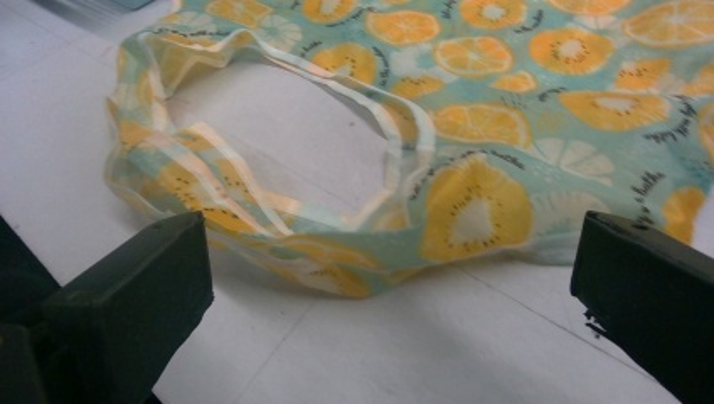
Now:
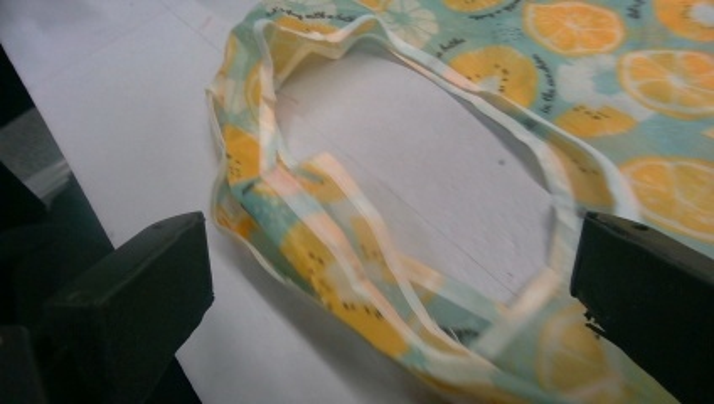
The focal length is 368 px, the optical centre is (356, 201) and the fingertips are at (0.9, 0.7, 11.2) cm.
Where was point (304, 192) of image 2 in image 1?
[178, 143]
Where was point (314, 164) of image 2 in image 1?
[189, 129]
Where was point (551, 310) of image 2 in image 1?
[381, 212]
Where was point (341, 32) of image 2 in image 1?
[220, 44]
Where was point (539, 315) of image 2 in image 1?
[372, 216]
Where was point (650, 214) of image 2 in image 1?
[441, 134]
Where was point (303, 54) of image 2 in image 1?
[191, 64]
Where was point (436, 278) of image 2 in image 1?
[296, 204]
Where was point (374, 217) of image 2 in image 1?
[237, 160]
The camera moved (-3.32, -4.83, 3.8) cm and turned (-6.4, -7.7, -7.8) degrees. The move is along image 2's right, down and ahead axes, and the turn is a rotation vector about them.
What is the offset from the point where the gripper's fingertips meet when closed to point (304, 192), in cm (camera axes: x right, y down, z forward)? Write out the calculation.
Same point in image 1: (178, 143)
Lens distortion: small
Without the rotation = (178, 143) rotated by (6.4, 7.7, 7.8) degrees = (243, 84)
Parallax in y = 84 − 192 = -108 px
Pixels from centre = 84 − 201 = -117 px
Depth = (focal length × move down − pixels from centre × move ahead) ÷ parallax = (368 × (-4.83) − (-117) × 3.8) ÷ (-108) = (-1777.44 − (-444.6)) ÷ (-108) = -1332.84 ÷ (-108) = 12.3 cm
Right of the camera = (x − centre x) × depth ÷ focal length = (304 − 356) × 12.3 ÷ 368 = -1.7 cm
Down from the camera = (y − centre y) × depth ÷ focal length = (192 − 201) × 12.3 ÷ 368 = -0.3 cm
From the fingertips = (right, down, depth) − fingertips = (-1.7, -0.3, 12.3) − (0.9, 0.7, 11.2) = (-2.6, -1.0, 1.1) cm
Would closing now pinch that exact spot? maybe
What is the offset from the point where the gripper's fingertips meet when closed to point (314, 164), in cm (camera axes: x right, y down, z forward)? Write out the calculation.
Same point in image 1: (189, 129)
Lens distortion: small
Without the rotation = (189, 129) rotated by (6.4, 7.7, 7.8) degrees = (255, 71)
Parallax in y = 71 − 164 = -93 px
Pixels from centre = 71 − 201 = -130 px
Depth = (focal length × move down − pixels from centre × move ahead) ÷ parallax = (368 × (-4.83) − (-130) × 3.8) ÷ (-93) = (-1777.44 − (-494)) ÷ (-93) = -1283.44 ÷ (-93) = 13.8 cm
Right of the camera = (x − centre x) × depth ÷ focal length = (314 − 356) × 13.8 ÷ 368 = -1.6 cm
Down from the camera = (y − centre y) × depth ÷ focal length = (164 − 201) × 13.8 ÷ 368 = -1.4 cm
From the fingertips = (right, down, depth) − fingertips = (-1.6, -1.4, 13.8) − (0.9, 0.7, 11.2) = (-2.5, -2.1, 2.6) cm
Would closing now pinch that exact spot? no
